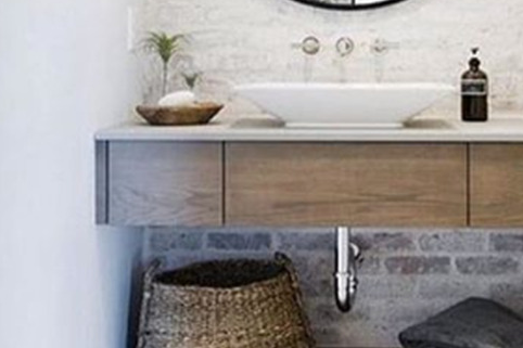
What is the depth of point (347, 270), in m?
2.81
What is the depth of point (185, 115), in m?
2.63
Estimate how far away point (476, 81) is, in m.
2.86
